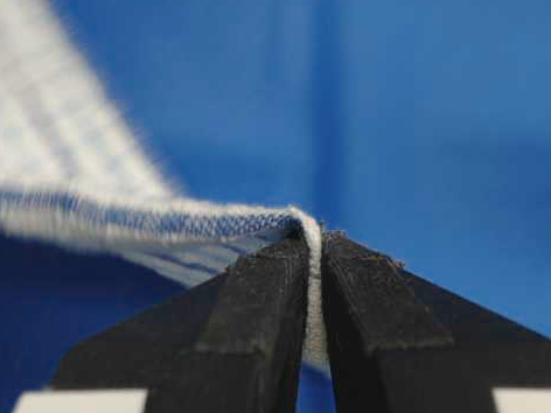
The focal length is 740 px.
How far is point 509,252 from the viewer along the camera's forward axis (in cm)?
30.6

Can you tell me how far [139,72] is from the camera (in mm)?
301

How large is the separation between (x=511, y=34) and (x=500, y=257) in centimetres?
10.0

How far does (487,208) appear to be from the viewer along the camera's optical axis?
0.309 meters

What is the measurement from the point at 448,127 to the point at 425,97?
0.64 inches

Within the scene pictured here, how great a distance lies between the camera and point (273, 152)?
30.1 centimetres

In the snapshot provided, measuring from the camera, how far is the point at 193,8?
1.014 ft

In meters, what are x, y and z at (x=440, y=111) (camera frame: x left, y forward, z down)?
(-0.070, 0.315, -0.040)

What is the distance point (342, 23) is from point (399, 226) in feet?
0.295

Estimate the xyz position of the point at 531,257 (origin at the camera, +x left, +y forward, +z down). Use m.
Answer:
(-0.107, 0.307, 0.021)

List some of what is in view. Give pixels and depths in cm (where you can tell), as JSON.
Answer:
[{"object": "blue bench covering", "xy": [489, 125], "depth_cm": 31.7}, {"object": "blue towel", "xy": [35, 125]}]

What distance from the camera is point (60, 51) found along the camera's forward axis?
0.293m

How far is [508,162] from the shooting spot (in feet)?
1.032

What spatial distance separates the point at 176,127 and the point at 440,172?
0.110 m

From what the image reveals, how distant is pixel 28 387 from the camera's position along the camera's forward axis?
27.2 cm
